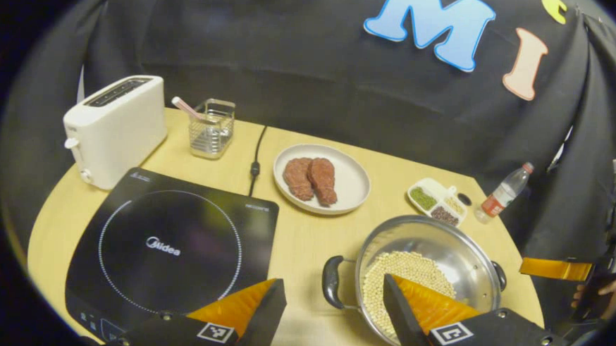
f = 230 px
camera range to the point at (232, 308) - 4.0 in
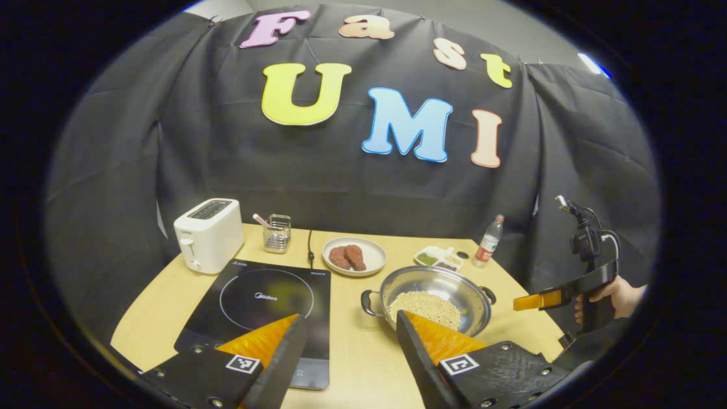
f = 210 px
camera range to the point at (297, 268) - 19.7 in
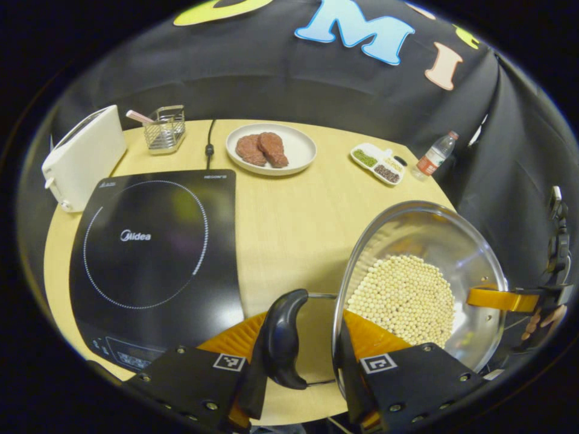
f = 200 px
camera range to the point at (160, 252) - 7.7 in
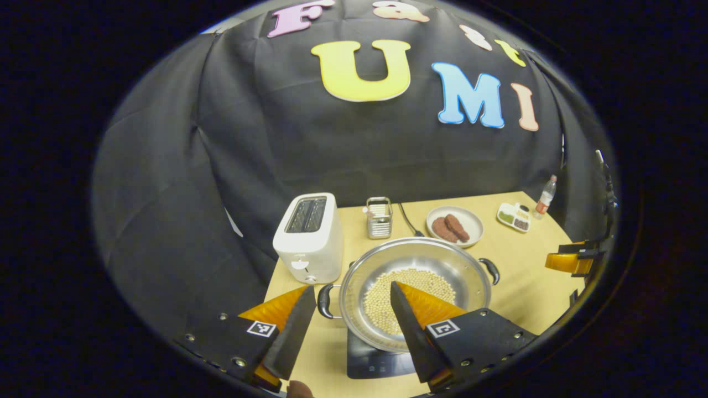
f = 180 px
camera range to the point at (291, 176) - 24.8 in
